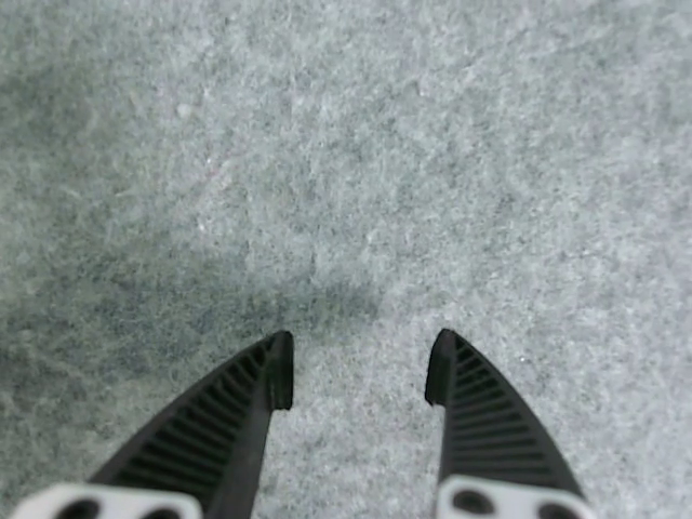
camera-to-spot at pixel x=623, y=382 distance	0.149 m
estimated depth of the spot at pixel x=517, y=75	0.142 m
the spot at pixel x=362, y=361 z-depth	0.157 m
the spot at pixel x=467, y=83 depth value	0.144 m
